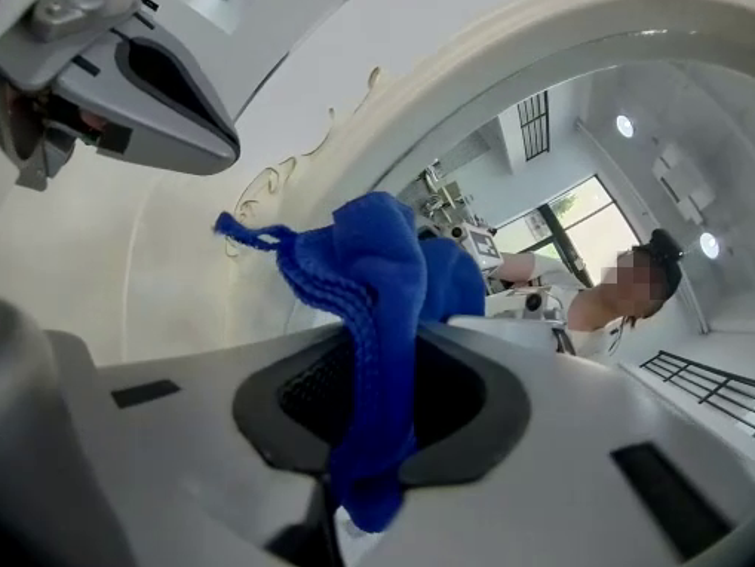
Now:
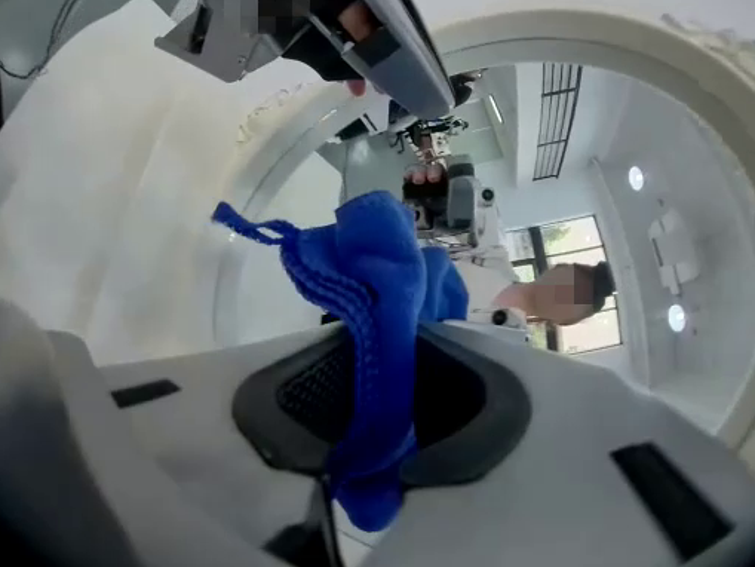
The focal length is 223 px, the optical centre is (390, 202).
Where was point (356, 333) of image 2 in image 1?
on the gripper
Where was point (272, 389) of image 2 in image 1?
on the gripper
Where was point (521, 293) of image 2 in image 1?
[594, 303]
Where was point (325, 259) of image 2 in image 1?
on the gripper
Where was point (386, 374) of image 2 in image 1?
on the gripper
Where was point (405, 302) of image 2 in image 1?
on the gripper
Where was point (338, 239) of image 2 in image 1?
on the gripper
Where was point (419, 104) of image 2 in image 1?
moved
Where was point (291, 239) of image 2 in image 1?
on the gripper
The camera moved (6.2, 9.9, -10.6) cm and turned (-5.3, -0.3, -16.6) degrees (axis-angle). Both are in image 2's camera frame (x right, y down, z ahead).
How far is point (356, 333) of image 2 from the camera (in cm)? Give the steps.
Same point in image 1: it moves with the camera, so can't triangulate
Depth by eye ≈ 8.1 cm
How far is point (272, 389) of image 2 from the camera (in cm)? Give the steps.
Same point in image 1: it moves with the camera, so can't triangulate
Depth by eye ≈ 4.3 cm
